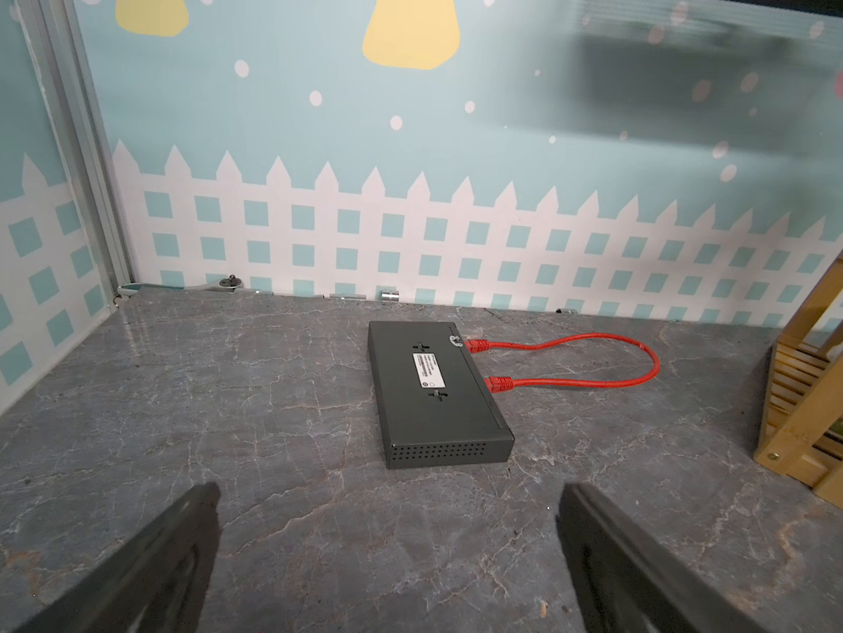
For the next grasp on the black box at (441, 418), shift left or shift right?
right
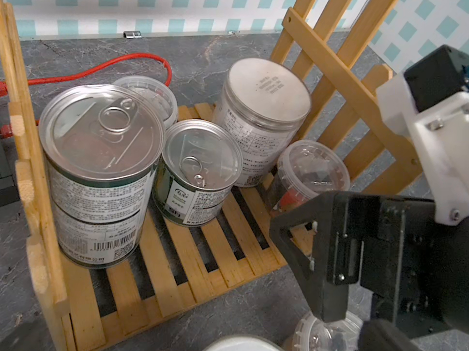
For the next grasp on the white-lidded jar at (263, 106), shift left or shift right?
right
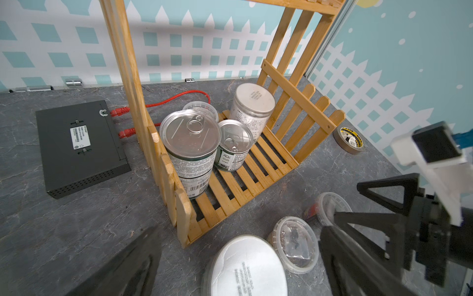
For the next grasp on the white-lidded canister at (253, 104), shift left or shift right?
right
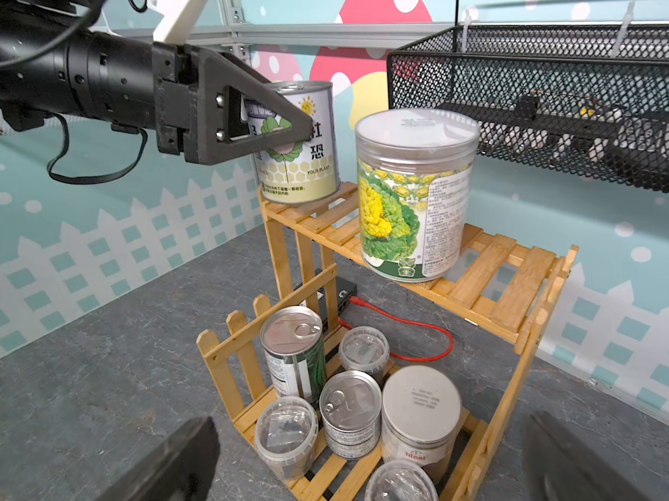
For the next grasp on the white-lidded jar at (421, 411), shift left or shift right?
right
